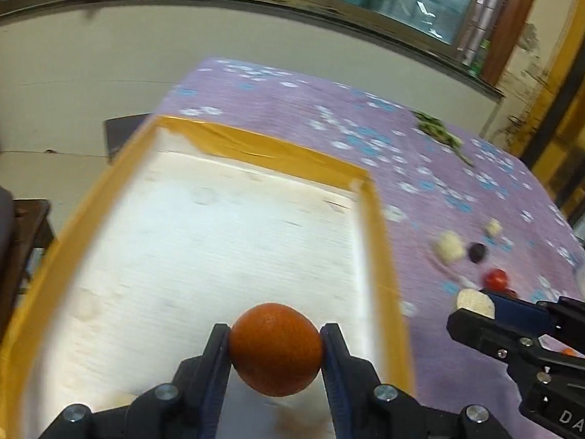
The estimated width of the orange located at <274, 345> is thirty-five millimetres.
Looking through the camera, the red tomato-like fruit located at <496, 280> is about two hundred eighty millimetres away.
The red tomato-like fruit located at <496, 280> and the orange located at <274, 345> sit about three hundred two millimetres from each other.
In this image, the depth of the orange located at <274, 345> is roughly one hundred millimetres.
